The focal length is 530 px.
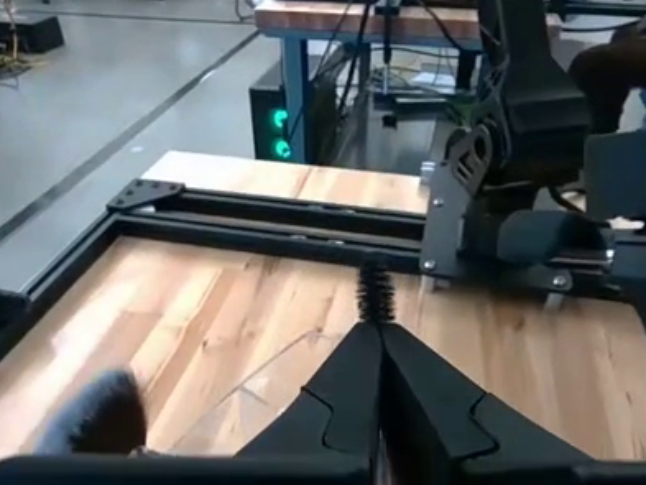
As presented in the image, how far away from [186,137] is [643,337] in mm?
2288

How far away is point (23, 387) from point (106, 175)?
6.386ft

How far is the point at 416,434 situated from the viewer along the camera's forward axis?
75mm

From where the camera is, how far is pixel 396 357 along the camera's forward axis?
0.09 meters

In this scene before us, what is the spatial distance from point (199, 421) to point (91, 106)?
2.77 meters

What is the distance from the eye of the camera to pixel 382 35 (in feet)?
4.25

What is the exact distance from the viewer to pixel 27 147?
7.873 ft

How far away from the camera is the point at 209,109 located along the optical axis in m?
2.70

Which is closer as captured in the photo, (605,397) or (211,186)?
(605,397)

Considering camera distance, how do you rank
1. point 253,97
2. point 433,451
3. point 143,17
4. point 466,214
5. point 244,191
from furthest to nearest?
1. point 143,17
2. point 253,97
3. point 244,191
4. point 466,214
5. point 433,451

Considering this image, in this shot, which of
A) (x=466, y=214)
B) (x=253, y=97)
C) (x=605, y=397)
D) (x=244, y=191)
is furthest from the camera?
(x=253, y=97)

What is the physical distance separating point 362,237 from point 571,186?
0.19 metres

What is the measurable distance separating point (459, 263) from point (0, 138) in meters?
2.61

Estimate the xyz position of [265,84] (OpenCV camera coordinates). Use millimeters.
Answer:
(-198, -545, 1864)

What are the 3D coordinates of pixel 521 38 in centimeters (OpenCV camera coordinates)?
(14.6, -14.9, 38.9)

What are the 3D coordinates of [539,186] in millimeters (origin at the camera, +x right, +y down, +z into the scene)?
(173, -44, 419)

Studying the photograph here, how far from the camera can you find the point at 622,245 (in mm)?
240

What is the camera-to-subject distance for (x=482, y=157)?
1.343 feet

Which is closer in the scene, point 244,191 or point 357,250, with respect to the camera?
point 357,250

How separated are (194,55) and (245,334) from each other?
3.35 metres

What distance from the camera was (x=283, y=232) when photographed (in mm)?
521

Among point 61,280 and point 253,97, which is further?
point 253,97

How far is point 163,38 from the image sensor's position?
370.9 cm
